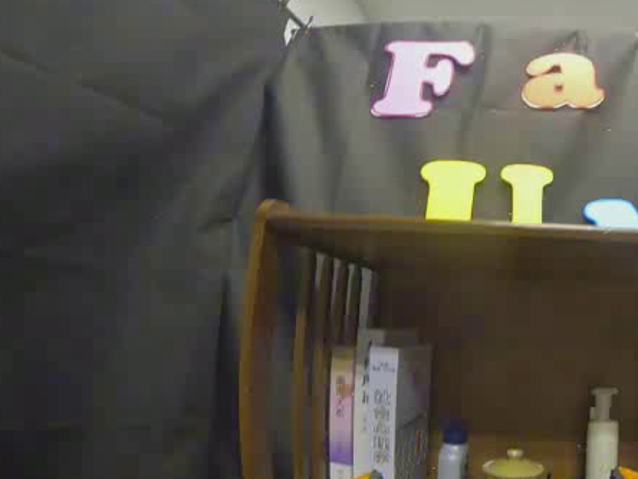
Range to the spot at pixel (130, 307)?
0.946 m
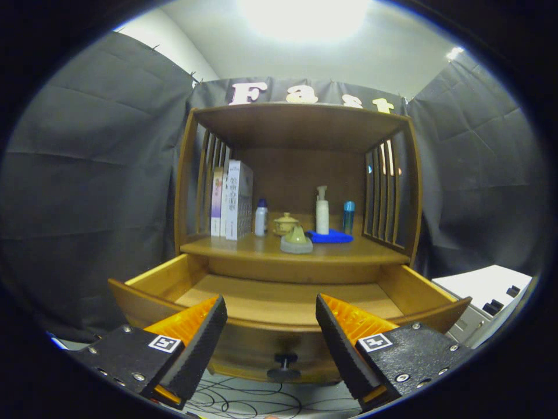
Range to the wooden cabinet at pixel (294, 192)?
0.711 m
